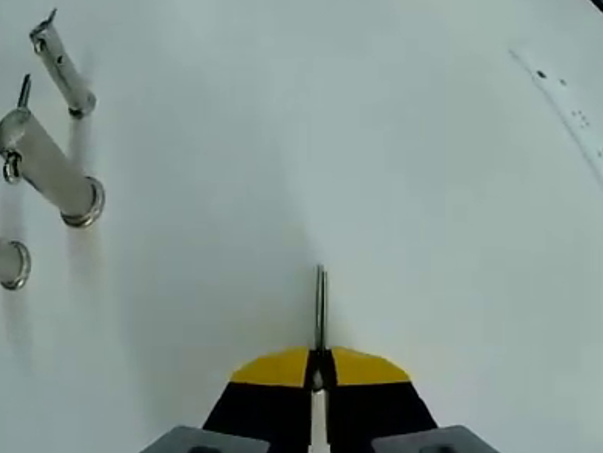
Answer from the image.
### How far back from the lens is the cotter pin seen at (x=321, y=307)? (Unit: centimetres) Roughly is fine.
about 14cm

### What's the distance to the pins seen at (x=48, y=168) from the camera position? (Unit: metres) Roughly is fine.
about 0.09m

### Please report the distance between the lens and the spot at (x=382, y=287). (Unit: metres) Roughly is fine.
about 0.14m

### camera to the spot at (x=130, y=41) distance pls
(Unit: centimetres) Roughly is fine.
about 18cm

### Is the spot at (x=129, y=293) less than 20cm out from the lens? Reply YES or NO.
YES

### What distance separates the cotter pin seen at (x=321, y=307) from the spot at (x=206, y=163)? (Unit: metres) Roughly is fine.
about 0.09m

